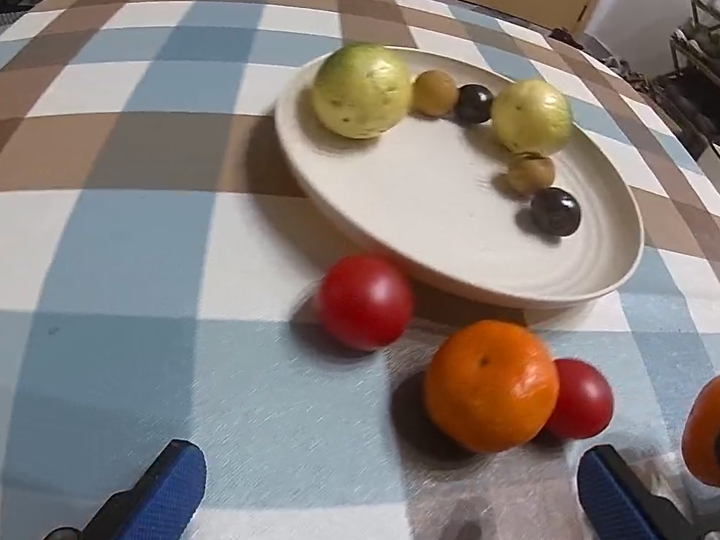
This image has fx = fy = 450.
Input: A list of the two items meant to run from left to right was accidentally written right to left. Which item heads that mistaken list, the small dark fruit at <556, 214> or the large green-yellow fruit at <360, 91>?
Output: the small dark fruit
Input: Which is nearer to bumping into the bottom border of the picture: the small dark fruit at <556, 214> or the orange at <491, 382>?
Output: the orange
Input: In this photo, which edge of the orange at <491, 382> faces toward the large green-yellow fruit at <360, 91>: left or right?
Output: left
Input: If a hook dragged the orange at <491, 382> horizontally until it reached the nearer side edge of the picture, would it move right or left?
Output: right
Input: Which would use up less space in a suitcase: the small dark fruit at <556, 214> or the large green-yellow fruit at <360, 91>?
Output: the small dark fruit
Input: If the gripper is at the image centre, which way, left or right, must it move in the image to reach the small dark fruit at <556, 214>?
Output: right
